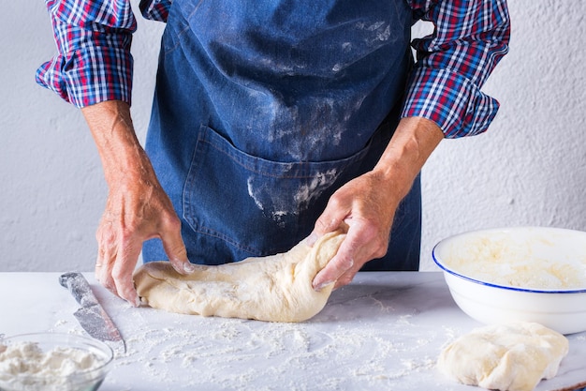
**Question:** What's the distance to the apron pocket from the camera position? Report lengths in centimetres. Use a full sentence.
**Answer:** Measured from the camera, the apron pocket is 160 cm away.

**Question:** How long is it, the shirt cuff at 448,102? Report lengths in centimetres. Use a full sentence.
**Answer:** The estimate for the length of the shirt cuff at 448,102 is 13 cm.

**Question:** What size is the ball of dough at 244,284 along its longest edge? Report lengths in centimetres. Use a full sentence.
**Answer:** Along its longest axis, the ball of dough at 244,284 measures 26 cm.

